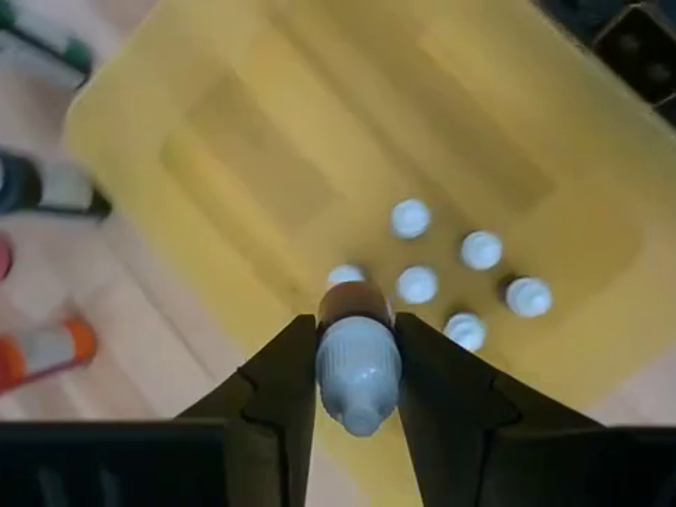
Between the small food coloring bottle at <354, 313> and the point at <283, 214>, the one closer to the camera is the small food coloring bottle at <354, 313>.
Along the optical axis, the point at <261, 220> is offset behind the white cap at <355, 369> by 0.185 metres.
From the camera's viewpoint, the closer of the point at <23, 128> and the point at <31, 172> is the point at <31, 172>.
From the lens, the point at <54, 21> is about 0.288 metres away.
Measured from the camera, the farther of the point at <80, 242> and the point at <620, 318> is the point at <80, 242>.
